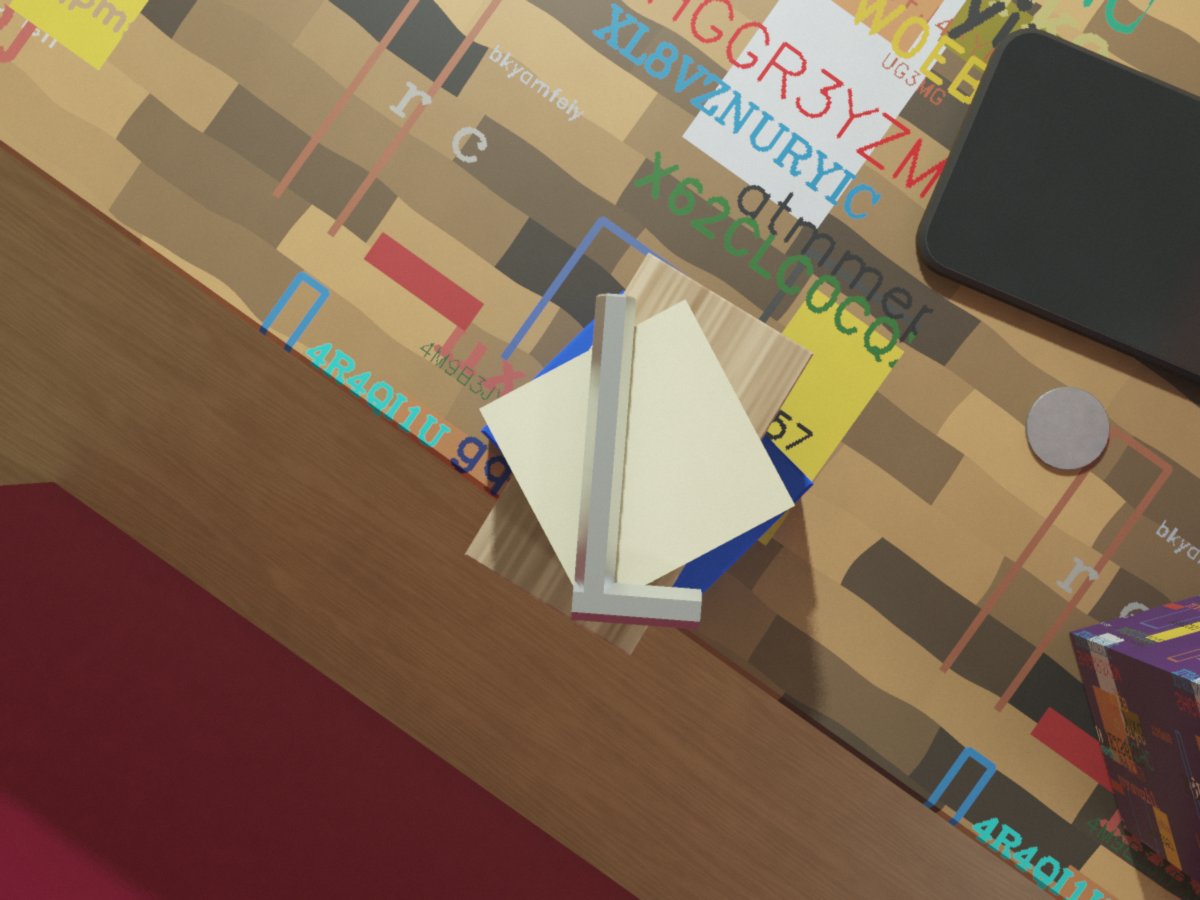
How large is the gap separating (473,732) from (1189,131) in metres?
1.061

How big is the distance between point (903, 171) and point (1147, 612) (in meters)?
0.150

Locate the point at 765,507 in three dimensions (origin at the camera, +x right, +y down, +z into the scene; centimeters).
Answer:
(3.5, 1.2, 30.7)

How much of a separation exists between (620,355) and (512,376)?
0.458 feet

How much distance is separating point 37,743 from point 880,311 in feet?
2.011

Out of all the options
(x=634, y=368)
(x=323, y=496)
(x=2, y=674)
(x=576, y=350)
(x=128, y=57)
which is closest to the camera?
(x=634, y=368)

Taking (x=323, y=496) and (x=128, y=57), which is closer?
(x=128, y=57)

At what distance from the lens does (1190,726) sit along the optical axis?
35.5cm

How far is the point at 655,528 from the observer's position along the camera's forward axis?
1.008ft

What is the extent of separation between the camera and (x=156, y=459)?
1381mm

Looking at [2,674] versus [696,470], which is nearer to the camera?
[696,470]

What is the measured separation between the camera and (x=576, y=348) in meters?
0.403

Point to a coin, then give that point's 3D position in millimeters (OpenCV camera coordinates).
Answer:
(1067, 428), at (139, -6, 434)

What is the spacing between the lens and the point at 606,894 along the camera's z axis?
1323 millimetres

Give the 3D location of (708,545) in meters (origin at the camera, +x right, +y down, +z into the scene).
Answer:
(0.023, 0.020, 0.307)

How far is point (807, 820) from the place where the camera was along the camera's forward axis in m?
1.382

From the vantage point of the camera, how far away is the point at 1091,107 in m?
0.428

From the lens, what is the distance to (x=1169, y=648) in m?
0.382
